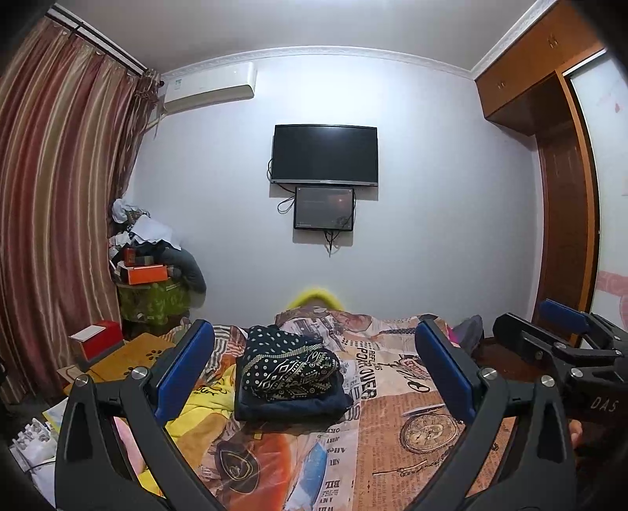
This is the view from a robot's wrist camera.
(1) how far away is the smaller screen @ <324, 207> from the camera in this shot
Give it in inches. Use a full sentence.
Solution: The distance between the lens and the smaller screen @ <324, 207> is 61.1 inches.
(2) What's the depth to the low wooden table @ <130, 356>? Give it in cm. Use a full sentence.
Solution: The low wooden table @ <130, 356> lies at roughly 63.0 centimeters from the camera.
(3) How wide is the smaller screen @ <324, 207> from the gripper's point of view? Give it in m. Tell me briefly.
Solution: The smaller screen @ <324, 207> measures 0.401 meters across.
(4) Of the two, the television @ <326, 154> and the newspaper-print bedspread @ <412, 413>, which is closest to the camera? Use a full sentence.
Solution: Between the television @ <326, 154> and the newspaper-print bedspread @ <412, 413>, the one that comes first in depth is the newspaper-print bedspread.
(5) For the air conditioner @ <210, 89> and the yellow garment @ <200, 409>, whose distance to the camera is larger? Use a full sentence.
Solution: Measured from the camera, the farther of the air conditioner @ <210, 89> and the yellow garment @ <200, 409> is the air conditioner.
